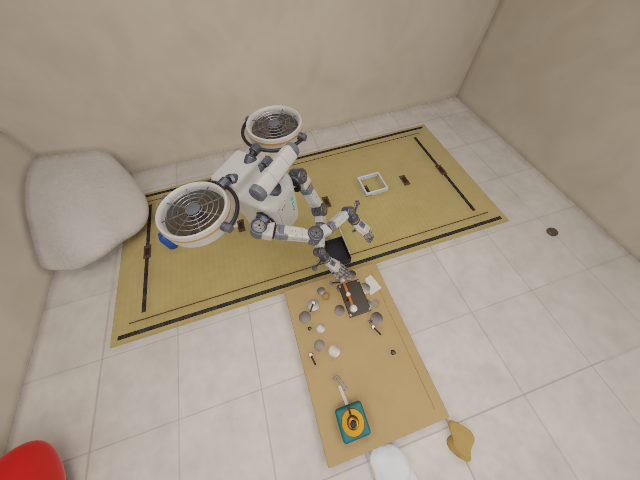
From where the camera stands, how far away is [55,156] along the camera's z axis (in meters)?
2.017

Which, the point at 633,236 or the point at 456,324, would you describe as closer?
the point at 456,324

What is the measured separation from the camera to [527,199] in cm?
206.1

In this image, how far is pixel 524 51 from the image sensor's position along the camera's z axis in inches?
80.73

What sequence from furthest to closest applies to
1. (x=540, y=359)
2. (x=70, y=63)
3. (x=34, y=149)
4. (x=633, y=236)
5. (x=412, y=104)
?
(x=412, y=104)
(x=34, y=149)
(x=633, y=236)
(x=70, y=63)
(x=540, y=359)

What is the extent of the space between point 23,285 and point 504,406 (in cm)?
328.7

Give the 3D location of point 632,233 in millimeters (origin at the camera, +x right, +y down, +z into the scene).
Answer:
(2352, -49, 1728)

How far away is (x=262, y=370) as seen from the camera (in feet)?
4.858

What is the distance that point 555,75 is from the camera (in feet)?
6.214

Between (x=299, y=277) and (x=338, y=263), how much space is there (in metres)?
0.430

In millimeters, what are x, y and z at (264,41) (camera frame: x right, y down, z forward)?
(-444, -1589, 1838)

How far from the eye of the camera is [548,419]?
1308mm

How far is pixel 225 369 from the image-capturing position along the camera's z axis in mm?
1491

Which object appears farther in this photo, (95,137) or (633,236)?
(95,137)

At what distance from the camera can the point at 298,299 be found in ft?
5.372

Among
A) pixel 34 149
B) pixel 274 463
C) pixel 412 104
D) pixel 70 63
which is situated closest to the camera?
pixel 274 463

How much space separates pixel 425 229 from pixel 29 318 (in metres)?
3.030

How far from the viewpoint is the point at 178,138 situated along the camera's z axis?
7.406ft

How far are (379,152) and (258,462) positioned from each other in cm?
261.2

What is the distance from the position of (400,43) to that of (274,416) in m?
3.172

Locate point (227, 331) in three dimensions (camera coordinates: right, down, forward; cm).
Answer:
(-64.7, 64.0, 160.5)

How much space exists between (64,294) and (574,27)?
14.340ft

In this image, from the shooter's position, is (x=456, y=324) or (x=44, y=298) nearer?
(x=456, y=324)
